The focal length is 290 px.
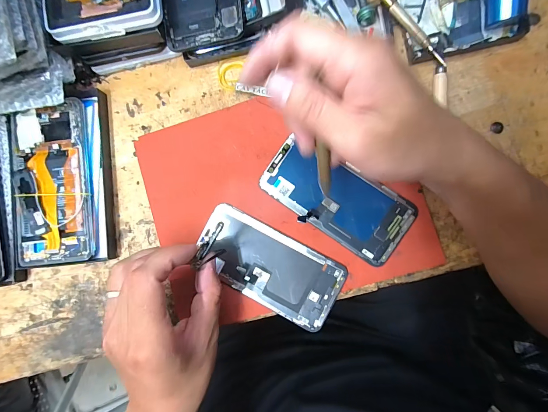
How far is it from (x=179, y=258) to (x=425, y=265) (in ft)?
0.71

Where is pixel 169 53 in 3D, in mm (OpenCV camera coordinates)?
(-104, -152, 291)

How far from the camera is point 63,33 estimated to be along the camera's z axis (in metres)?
0.25

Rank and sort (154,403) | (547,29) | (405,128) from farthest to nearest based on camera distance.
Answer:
(547,29)
(154,403)
(405,128)

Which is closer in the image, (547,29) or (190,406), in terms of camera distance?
(190,406)

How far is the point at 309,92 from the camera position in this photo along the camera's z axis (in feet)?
0.54

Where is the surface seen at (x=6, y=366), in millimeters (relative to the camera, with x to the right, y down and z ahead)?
(-274, 164, 298)

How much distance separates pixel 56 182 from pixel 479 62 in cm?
42.3

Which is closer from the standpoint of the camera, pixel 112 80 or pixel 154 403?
pixel 154 403

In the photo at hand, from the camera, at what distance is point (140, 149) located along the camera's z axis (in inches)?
11.61

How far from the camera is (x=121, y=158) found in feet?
1.00

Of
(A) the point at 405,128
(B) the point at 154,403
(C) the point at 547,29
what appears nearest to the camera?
(A) the point at 405,128

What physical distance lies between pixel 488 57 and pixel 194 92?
28.6cm

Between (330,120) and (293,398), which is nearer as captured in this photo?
(330,120)

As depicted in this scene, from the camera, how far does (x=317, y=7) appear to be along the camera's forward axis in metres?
0.28

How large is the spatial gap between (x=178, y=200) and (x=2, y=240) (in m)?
0.18

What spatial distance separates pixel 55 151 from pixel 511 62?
44.7cm

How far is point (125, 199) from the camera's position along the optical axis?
301 millimetres

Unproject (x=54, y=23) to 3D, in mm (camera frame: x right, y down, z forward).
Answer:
(-188, -156, 249)

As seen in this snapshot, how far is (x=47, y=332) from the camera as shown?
29.9cm

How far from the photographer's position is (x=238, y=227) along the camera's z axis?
282 millimetres

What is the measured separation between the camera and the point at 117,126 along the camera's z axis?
0.998 feet

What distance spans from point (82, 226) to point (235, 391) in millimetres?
307
